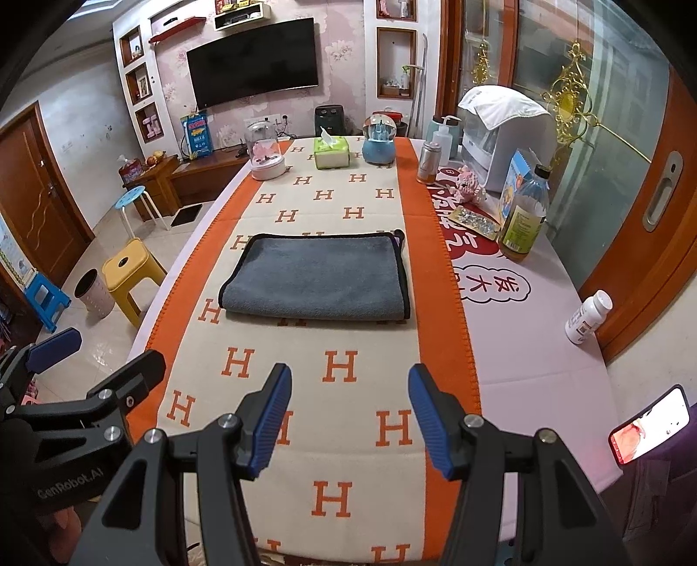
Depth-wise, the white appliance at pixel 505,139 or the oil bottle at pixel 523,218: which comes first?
Looks like the oil bottle.

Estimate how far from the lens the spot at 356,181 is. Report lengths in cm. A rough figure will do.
65 centimetres from the camera.

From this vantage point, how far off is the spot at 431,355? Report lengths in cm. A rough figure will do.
35 centimetres, roughly.

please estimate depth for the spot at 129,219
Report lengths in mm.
2057 millimetres from the camera.

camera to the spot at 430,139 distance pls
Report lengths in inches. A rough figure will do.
That's 30 inches.

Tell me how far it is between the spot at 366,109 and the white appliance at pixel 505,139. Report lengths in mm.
Estimated: 1653 millimetres.

